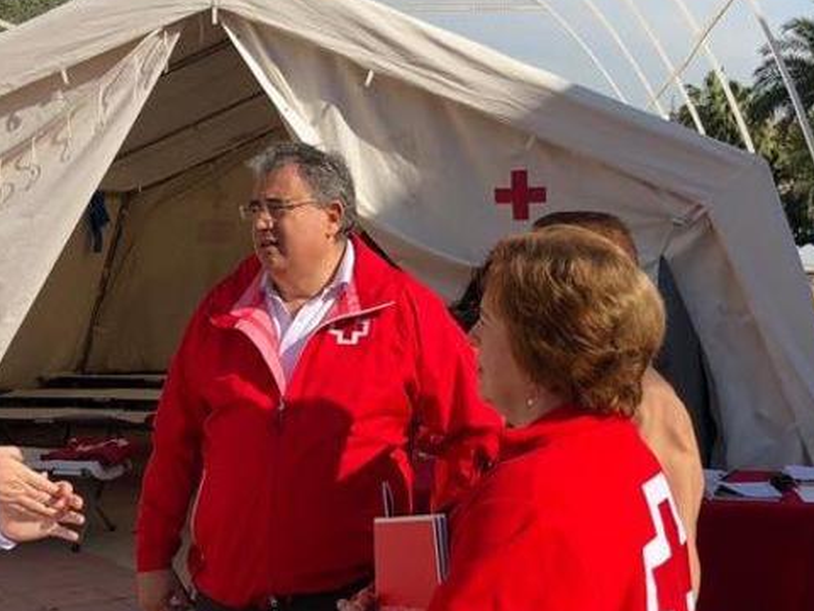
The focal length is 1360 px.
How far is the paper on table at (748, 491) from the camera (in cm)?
487.1
